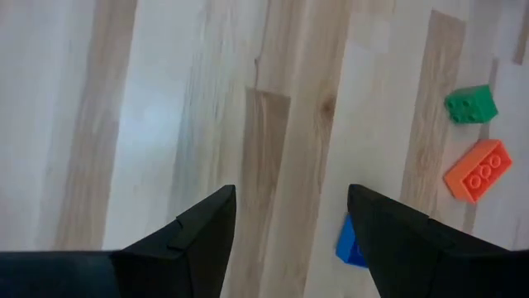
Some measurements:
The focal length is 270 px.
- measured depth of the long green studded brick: 250 millimeters
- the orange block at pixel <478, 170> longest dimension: 70 millimeters
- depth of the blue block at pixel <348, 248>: 235 millimeters
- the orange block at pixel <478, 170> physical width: 38 millimeters
